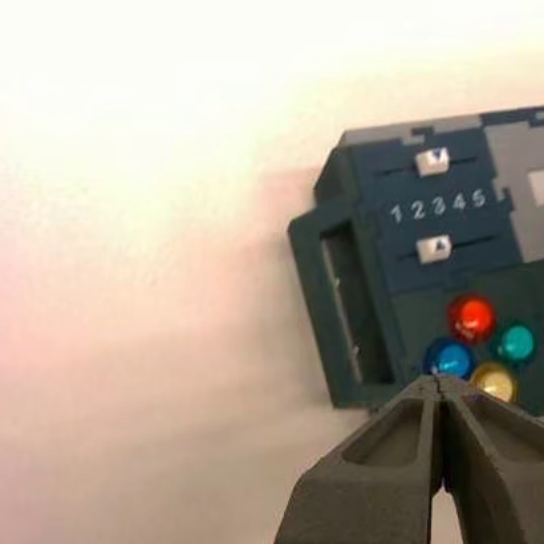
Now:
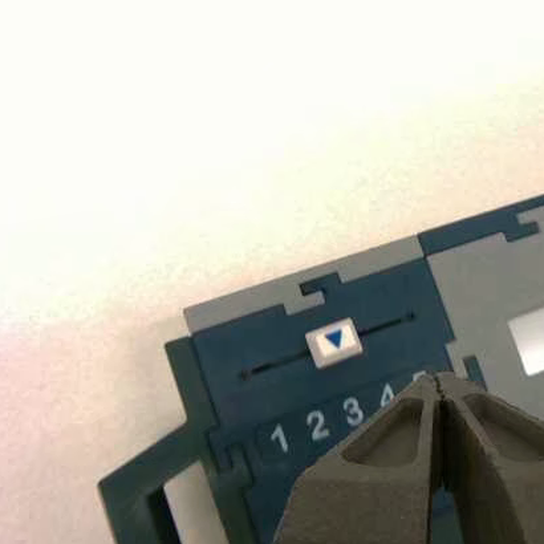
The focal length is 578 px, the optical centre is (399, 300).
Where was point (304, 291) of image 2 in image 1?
[414, 133]
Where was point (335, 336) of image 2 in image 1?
[436, 154]
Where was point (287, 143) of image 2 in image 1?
[372, 69]
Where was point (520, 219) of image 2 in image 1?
[538, 116]
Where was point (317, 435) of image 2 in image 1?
[417, 216]
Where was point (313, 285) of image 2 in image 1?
[419, 131]
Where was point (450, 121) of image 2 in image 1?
[479, 72]
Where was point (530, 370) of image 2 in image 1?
[539, 203]
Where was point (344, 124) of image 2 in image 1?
[410, 62]
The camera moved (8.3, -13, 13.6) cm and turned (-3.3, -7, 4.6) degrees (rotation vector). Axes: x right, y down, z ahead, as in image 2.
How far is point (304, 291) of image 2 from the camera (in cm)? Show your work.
In image 1: (414, 133)
Lens distortion: small
Without the rotation = (414, 133) rotated by (3.3, 7, -4.6) degrees = (471, 91)
Shift in y = 91 − 291 = -200 px
Pixels from centre = 91 − 300 = -209 px
Depth = (focal length × move down − pixels from centre × move ahead) ÷ shift = (578 × (-13) − (-209) × 13.6) ÷ (-200) = (-7514 − (-2842.4)) ÷ (-200) = -4671.6 ÷ (-200) = 23.4 cm
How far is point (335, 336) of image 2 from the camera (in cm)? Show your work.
In image 1: (436, 154)
Lens distortion: small
Without the rotation = (436, 154) rotated by (3.3, 7, -4.6) degrees = (495, 110)
Shift in y = 110 − 336 = -226 px
Pixels from centre = 110 − 300 = -190 px
Depth = (focal length × move down − pixels from centre × move ahead) ÷ shift = (578 × (-13) − (-190) × 13.6) ÷ (-226) = (-7514 − (-2584)) ÷ (-226) = -4930 ÷ (-226) = 21.8 cm
